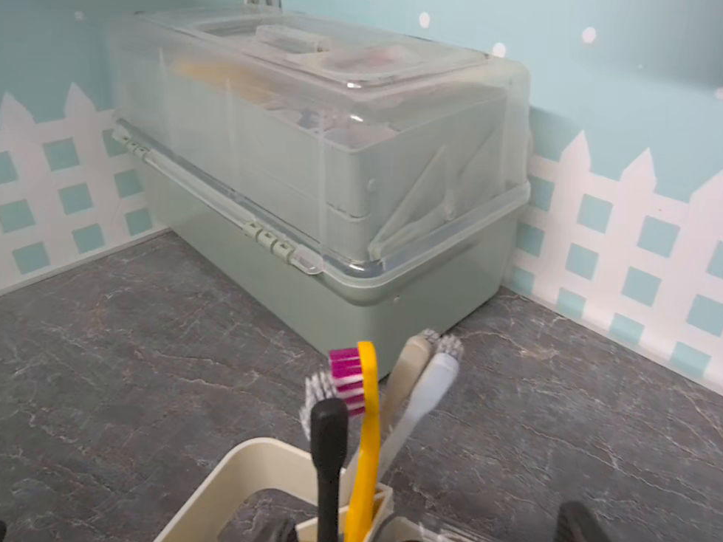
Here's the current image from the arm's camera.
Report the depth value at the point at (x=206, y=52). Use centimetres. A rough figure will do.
I'd estimate 41 centimetres.
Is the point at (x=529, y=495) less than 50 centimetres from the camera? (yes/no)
yes
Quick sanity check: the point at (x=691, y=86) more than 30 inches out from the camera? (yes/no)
no
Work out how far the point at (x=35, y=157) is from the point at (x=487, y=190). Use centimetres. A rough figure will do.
Straight line: 48 centimetres.
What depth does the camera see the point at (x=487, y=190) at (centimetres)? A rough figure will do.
Its depth is about 39 centimetres.
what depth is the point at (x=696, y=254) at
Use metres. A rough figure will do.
0.40 metres, roughly.
